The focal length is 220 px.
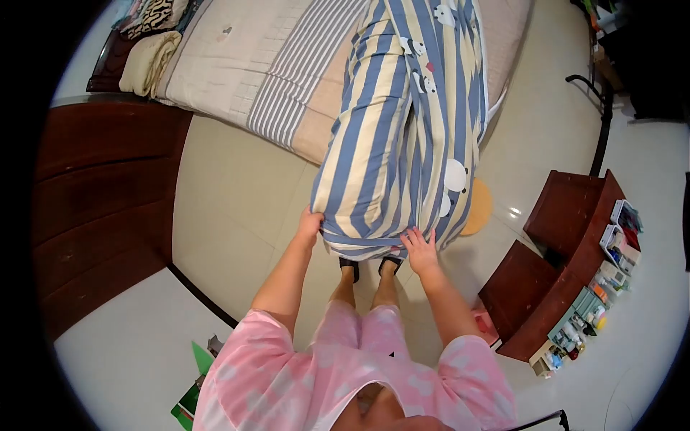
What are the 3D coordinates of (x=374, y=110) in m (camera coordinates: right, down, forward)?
(0.022, -0.268, 0.479)

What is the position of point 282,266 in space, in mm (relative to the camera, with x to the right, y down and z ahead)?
(-179, 94, 451)

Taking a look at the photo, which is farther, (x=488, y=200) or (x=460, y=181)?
(x=488, y=200)

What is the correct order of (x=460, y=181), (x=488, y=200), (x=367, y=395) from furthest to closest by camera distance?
(x=488, y=200)
(x=460, y=181)
(x=367, y=395)

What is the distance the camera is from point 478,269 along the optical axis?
1137mm

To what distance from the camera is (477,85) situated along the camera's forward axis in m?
0.517

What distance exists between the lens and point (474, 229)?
88.9cm

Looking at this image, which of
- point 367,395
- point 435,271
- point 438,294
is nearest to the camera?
point 367,395

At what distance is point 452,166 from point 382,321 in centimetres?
56.1

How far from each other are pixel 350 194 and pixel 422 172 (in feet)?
0.735

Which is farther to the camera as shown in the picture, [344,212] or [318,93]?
[318,93]

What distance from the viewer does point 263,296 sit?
0.383m

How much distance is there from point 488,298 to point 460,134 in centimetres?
94.5

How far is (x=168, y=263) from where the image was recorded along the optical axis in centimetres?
152.8

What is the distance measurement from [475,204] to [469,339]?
2.111 ft

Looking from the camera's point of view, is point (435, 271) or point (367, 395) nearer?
point (367, 395)

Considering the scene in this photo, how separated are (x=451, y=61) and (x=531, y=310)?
99.6 cm

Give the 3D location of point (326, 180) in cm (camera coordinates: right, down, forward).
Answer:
(-9.5, -10.4, 53.3)

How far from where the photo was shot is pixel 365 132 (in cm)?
49.2

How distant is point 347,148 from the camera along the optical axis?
1.650 ft

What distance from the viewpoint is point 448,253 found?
115.2 cm

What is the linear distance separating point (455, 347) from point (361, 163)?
44.2 centimetres

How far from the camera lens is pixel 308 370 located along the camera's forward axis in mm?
266
